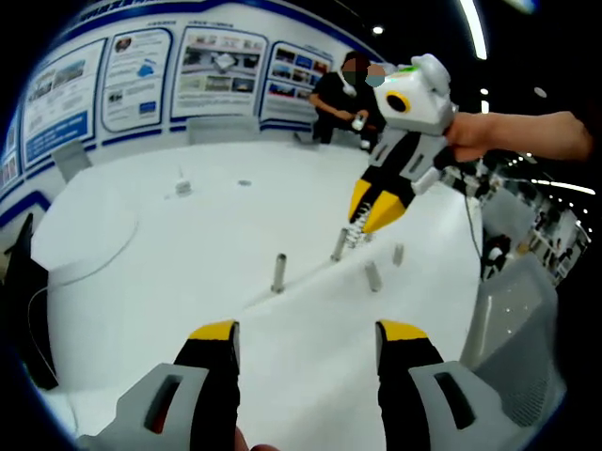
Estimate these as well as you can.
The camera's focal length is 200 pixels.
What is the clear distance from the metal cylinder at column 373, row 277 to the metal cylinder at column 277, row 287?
Around 131mm.
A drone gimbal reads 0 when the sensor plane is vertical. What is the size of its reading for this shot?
Around 32°.
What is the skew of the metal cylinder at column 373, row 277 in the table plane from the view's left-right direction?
Around 89°.
